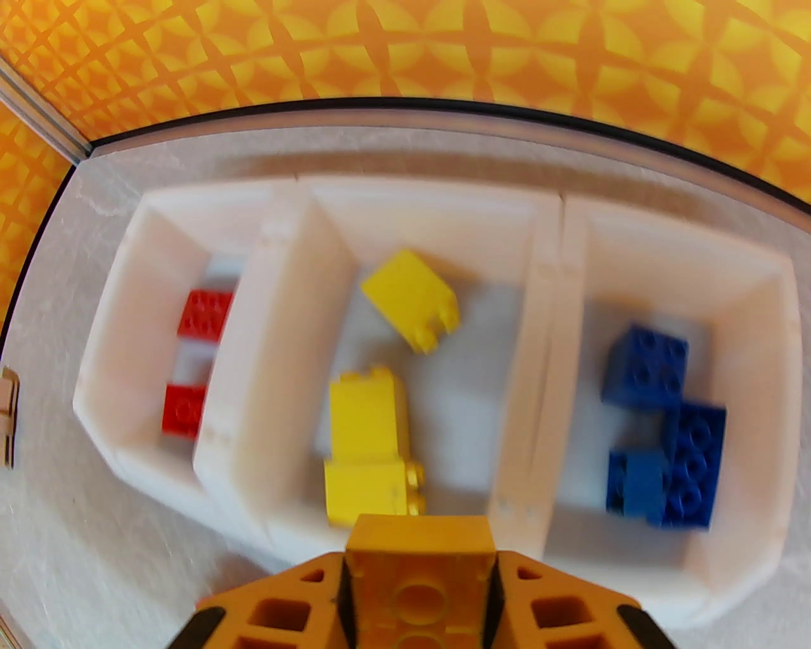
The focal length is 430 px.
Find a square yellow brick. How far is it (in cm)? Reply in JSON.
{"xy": [367, 406], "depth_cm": 19.6}
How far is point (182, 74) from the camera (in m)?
0.298
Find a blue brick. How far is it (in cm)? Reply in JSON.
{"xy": [637, 474], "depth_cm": 16.3}
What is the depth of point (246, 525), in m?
0.177
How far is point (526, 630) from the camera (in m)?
0.058
